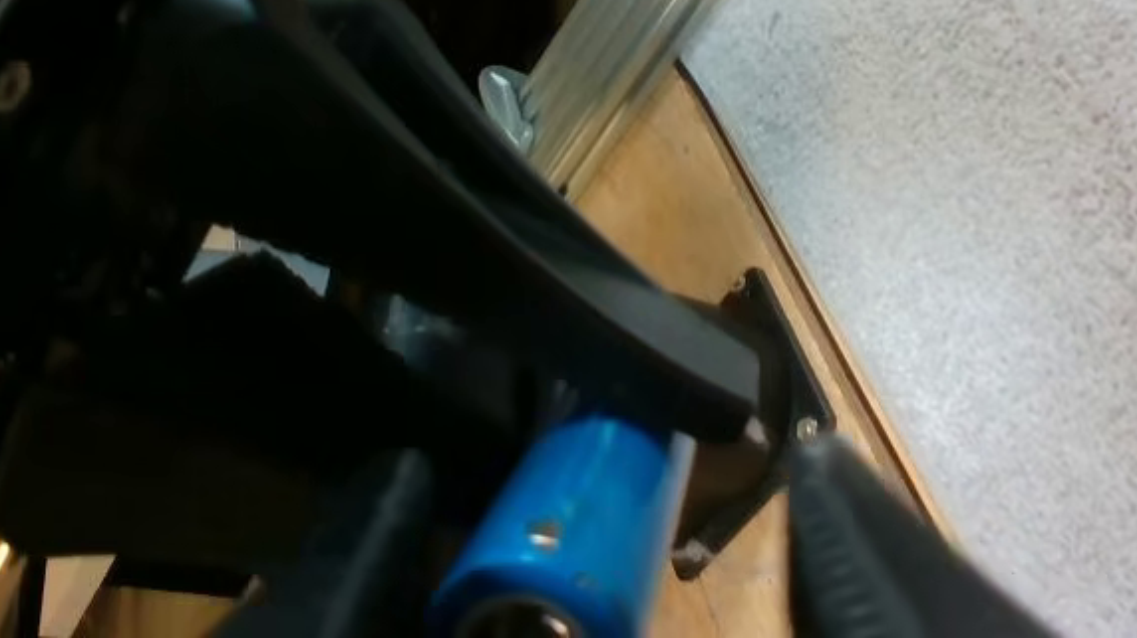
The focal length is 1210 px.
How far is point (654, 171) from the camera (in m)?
0.541
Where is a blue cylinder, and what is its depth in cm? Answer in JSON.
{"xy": [567, 553], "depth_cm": 10.3}
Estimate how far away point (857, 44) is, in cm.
44.7
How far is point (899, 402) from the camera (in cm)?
38.1
